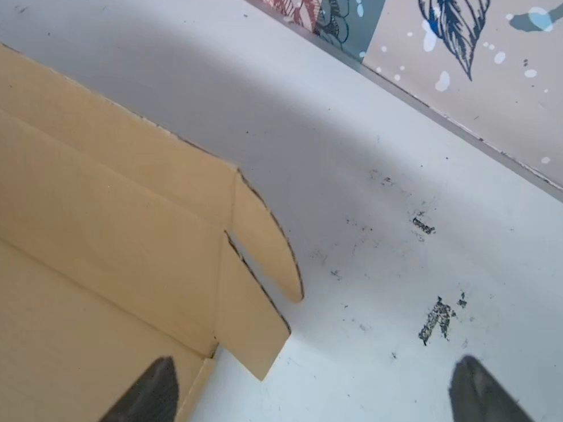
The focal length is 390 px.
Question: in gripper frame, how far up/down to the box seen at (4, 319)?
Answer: Down: 161 mm

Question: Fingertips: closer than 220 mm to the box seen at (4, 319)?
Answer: No

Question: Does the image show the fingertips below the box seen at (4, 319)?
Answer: Yes

